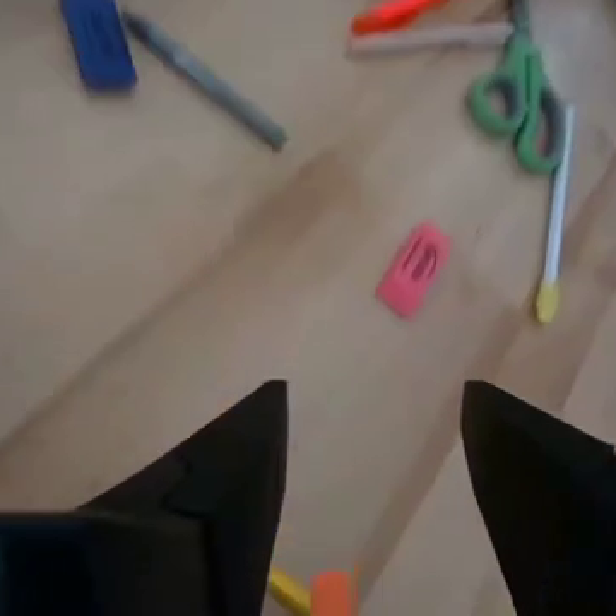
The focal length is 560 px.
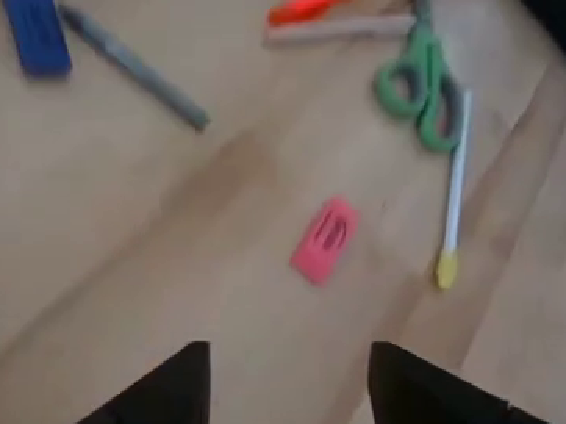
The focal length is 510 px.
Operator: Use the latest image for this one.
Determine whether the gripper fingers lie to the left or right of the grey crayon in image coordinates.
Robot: right
